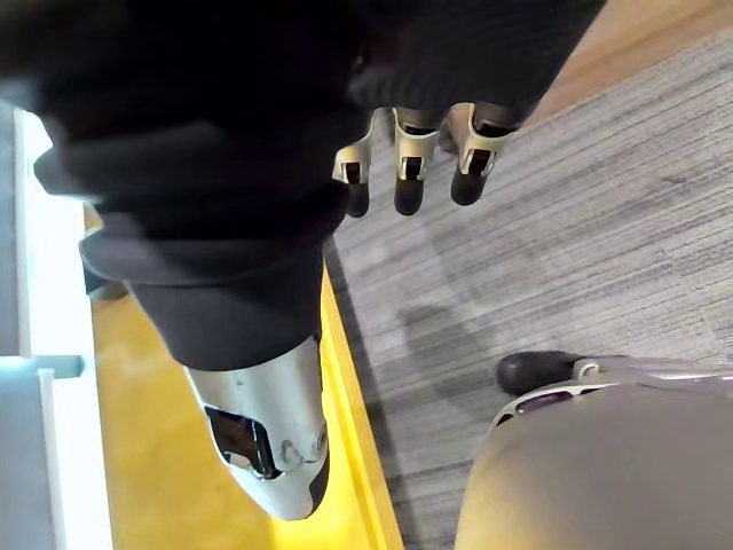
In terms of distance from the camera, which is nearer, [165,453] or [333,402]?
[333,402]

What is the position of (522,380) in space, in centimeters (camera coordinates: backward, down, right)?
(-54.4, 14.8, 25.8)

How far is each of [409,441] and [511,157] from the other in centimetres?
51.7

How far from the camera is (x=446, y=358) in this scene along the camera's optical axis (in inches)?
23.42

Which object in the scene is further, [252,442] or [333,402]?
[333,402]

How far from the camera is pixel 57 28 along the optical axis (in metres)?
0.034

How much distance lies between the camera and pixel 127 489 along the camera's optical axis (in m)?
0.537

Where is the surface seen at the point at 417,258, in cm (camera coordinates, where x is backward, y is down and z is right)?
(-64.1, -5.1, 11.1)

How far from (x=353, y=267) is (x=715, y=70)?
25.05 inches

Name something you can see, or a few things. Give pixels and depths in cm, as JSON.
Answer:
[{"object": "grey floor", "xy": [596, 229], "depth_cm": 53.7}]

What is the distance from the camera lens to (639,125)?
535 millimetres

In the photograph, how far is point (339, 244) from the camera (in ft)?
2.324

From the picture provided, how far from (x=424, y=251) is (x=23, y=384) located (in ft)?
3.041

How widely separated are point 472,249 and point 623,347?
0.259 meters

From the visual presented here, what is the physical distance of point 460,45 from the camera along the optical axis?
2.55 inches

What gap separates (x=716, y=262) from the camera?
1.560 ft

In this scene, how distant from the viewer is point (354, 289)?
68.1cm

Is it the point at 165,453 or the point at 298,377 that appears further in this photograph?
the point at 165,453
